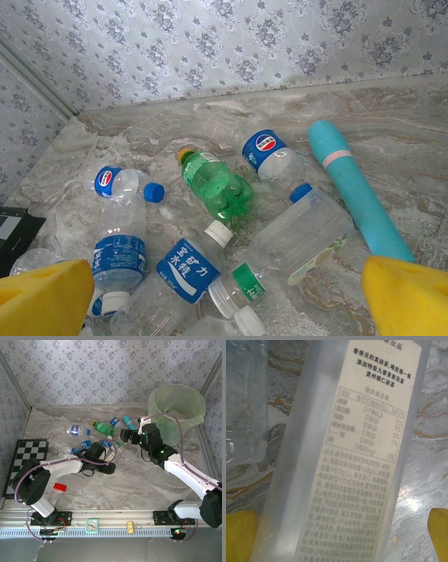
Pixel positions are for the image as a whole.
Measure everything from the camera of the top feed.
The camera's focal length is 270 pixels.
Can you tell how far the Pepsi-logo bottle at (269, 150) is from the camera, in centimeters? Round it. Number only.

35

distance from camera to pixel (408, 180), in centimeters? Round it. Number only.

32

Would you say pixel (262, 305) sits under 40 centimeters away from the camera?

yes

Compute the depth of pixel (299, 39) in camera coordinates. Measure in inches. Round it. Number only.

18

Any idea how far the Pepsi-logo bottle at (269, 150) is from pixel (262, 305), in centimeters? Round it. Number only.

18

